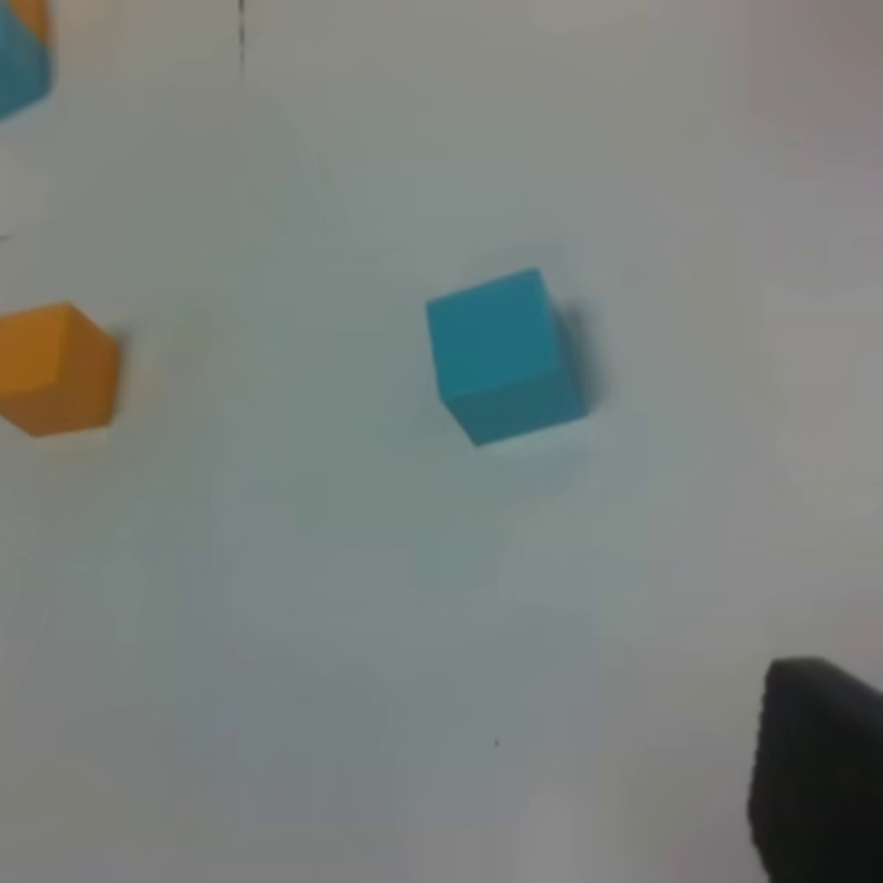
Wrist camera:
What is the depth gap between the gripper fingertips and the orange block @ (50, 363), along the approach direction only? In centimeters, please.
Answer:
33.0 cm
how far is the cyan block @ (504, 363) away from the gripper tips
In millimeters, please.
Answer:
258 mm
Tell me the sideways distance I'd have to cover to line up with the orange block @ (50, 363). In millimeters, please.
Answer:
101 mm left
